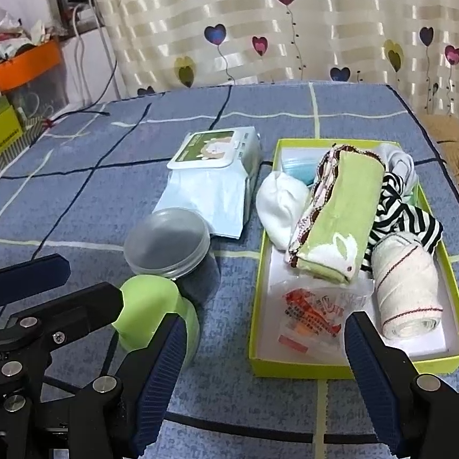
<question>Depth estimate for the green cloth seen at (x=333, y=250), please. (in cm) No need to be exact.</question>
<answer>23</answer>
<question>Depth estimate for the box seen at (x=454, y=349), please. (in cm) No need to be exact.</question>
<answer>20</answer>
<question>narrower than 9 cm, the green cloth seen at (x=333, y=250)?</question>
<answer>Yes</answer>
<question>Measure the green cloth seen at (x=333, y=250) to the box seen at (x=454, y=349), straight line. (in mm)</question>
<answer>120</answer>
